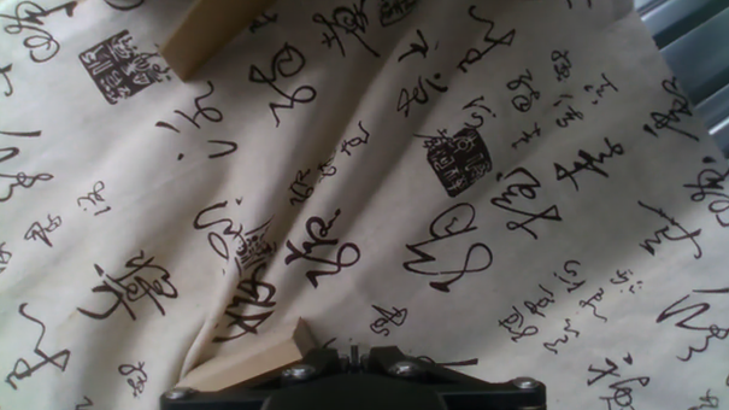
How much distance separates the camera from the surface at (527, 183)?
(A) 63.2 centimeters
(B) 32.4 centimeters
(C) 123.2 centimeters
B
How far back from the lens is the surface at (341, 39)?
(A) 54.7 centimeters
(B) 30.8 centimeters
B
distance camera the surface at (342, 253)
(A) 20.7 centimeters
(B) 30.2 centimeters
B
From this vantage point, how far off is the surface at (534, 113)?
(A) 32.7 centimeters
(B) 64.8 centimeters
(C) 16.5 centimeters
A
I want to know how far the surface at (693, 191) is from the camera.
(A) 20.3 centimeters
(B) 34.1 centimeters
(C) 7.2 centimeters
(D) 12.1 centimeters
B
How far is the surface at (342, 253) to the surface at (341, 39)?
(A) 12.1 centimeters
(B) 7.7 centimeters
A
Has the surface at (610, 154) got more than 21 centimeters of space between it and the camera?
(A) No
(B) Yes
B
